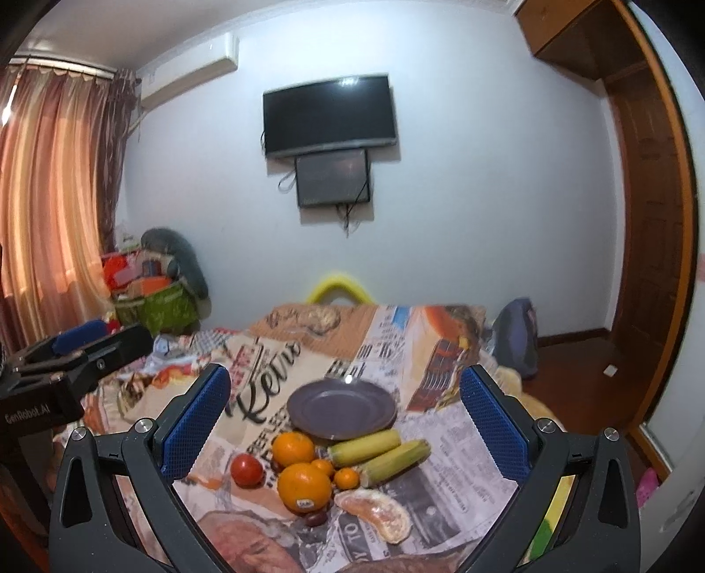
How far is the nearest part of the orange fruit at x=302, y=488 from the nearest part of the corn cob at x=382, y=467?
roughly 2 in
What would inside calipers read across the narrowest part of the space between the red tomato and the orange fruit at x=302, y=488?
roughly 2 in
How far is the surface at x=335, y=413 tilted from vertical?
roughly 81 deg
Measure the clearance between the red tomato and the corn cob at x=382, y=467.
roughly 5 in
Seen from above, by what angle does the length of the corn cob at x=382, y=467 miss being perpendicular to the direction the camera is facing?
roughly 31 deg
